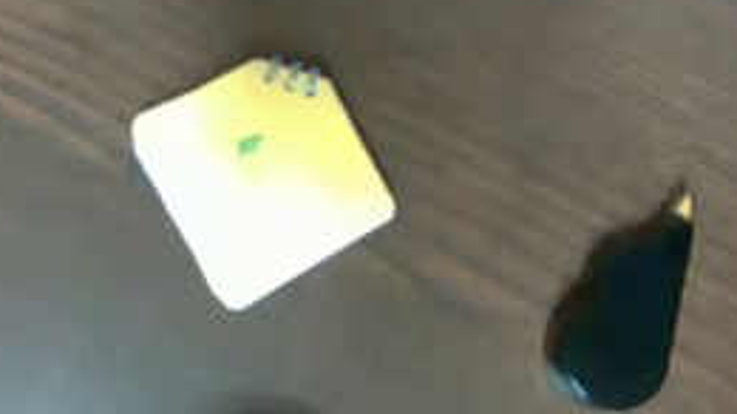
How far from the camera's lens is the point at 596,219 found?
407 mm

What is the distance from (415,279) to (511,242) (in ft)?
0.145

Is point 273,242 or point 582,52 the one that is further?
point 582,52

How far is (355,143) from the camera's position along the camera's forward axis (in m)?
0.371

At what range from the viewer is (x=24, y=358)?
0.347m

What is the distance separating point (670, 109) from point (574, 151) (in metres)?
0.049

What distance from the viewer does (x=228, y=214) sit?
1.168ft

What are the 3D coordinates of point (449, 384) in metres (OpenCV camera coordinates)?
(0.031, 0.072, 0.384)

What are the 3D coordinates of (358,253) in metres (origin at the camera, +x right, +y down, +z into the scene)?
(-0.005, 0.019, 0.382)

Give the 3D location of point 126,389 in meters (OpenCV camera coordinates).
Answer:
(-0.096, 0.072, 0.355)

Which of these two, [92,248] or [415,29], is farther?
[415,29]

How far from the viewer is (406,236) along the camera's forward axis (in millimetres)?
388

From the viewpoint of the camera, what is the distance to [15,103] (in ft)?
1.174

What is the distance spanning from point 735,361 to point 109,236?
0.267m

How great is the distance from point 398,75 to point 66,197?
14.7 cm

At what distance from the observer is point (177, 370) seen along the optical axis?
0.360m

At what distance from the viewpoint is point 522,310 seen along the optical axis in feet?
1.296

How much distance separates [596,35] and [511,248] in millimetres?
102

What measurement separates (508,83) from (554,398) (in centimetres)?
13.3

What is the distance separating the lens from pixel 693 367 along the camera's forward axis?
40.9 centimetres

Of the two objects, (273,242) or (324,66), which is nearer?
(273,242)

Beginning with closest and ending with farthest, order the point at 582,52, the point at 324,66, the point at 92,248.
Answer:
the point at 92,248 → the point at 324,66 → the point at 582,52

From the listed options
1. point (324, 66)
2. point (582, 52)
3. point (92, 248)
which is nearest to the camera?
point (92, 248)
